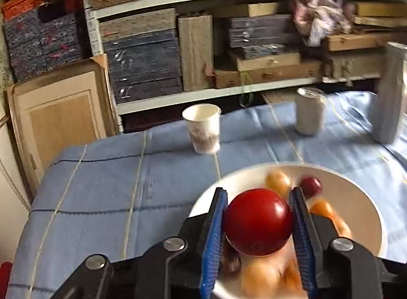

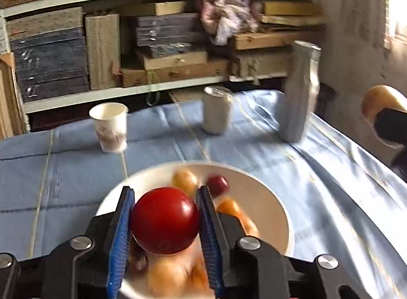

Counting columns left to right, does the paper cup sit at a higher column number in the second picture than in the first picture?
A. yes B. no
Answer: B
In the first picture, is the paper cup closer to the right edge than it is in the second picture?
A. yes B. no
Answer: A
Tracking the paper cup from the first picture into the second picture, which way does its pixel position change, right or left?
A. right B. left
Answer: B
